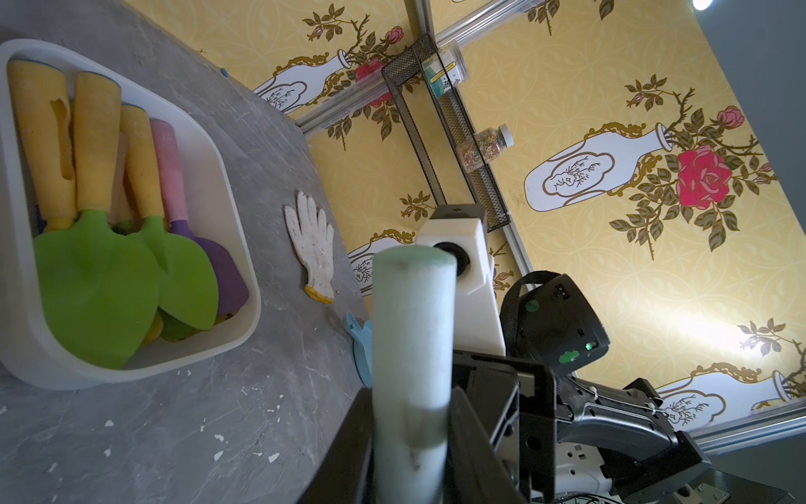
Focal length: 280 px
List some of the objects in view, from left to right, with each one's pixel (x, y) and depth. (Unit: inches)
1. green toy shovel: [99, 287], 7.9 in
2. green toy shovel: [189, 292], 9.8 in
3. purple toy shovel: [234, 293], 11.2 in
4. white glove: [312, 237], 22.6 in
5. blue plastic object: [362, 337], 22.4 in
6. clear plastic jar: [450, 68], 24.6 in
7. clear plastic jar: [490, 143], 23.7 in

